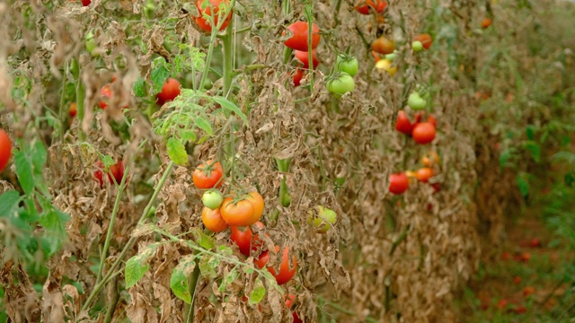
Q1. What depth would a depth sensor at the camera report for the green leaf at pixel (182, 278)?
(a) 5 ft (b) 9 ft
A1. a

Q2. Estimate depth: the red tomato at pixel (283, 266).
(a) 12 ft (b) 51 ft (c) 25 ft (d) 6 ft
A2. d

